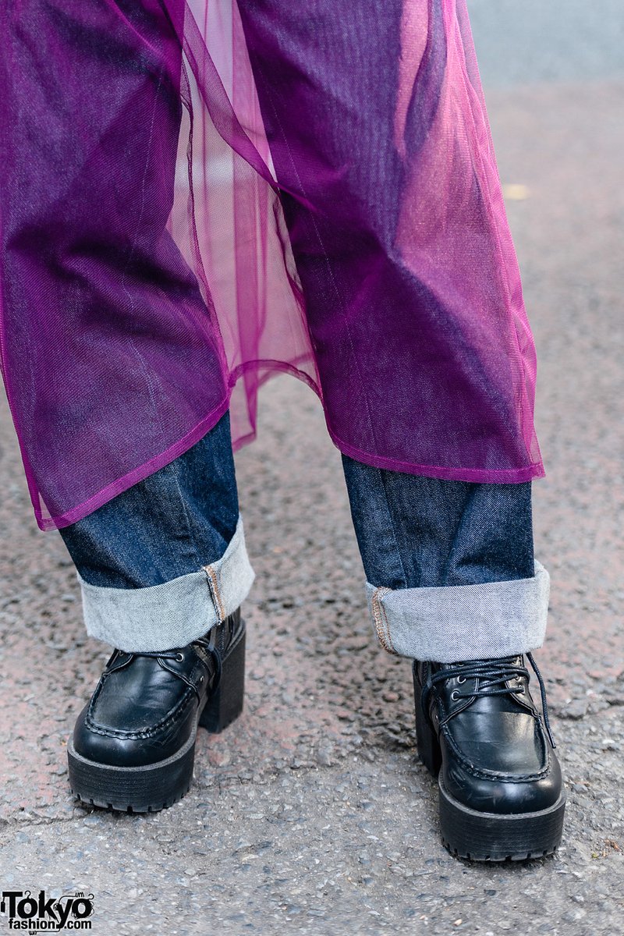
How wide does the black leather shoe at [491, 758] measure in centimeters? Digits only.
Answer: 10
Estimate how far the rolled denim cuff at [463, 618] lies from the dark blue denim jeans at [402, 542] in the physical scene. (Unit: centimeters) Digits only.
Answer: 8
